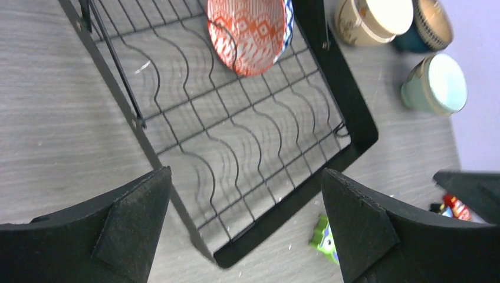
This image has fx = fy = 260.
Which is nearer the gripper: the rack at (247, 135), or the patterned bowl at (247, 22)? rack
